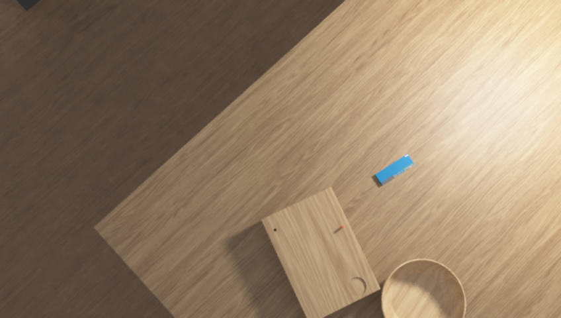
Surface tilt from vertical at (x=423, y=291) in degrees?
90
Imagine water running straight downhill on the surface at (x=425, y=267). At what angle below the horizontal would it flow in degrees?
41
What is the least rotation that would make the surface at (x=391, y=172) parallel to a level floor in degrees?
0
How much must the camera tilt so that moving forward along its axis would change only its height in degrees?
10
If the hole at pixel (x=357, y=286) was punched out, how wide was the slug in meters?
0.036
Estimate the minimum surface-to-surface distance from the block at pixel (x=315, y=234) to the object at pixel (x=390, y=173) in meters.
0.101
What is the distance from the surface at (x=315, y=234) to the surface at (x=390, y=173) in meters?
0.208
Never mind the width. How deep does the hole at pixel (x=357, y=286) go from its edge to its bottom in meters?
0.003
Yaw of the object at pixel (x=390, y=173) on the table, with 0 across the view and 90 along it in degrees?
32
